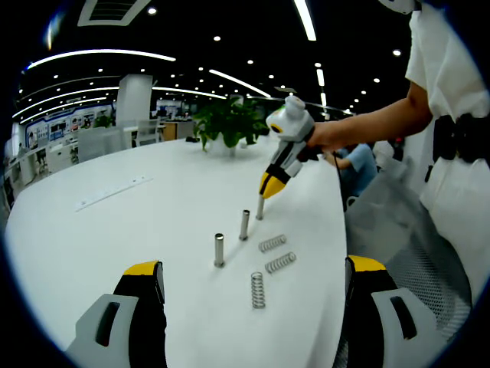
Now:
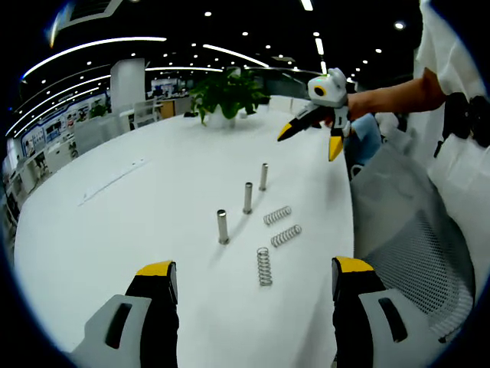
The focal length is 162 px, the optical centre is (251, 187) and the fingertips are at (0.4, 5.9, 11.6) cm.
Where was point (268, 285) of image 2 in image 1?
[261, 308]
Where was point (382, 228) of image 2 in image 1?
[376, 256]
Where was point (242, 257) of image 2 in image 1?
[236, 280]
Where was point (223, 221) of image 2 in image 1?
[220, 244]
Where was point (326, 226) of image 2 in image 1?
[320, 255]
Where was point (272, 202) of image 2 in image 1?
[268, 230]
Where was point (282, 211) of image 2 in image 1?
[277, 239]
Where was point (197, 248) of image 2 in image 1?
[193, 268]
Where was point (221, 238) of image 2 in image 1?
[217, 261]
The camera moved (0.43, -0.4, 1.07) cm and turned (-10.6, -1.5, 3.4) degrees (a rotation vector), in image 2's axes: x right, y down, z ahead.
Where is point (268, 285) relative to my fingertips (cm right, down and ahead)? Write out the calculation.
In image 1: (261, 308)
Lens distortion: too large to triangulate
Depth ~ 17.4 cm
Right of the camera ~ 2.1 cm
Down from the camera ~ 12.2 cm
From the fingertips = (right, down, depth) - fingertips = (2.1, 12.2, 17.4) - (0.4, 5.9, 11.6) = (1.7, 6.3, 5.8) cm
Is that point where the fingertips would close? no
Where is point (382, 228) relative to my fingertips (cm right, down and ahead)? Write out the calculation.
In image 1: (376, 256)
Lens distortion: too large to triangulate
Depth ~ 22.4 cm
Right of the camera ~ 24.7 cm
Down from the camera ~ 7.8 cm
From the fingertips = (right, down, depth) - fingertips = (24.7, 7.8, 22.4) - (0.4, 5.9, 11.6) = (24.3, 1.9, 10.8) cm
Is that point where the fingertips would close? no
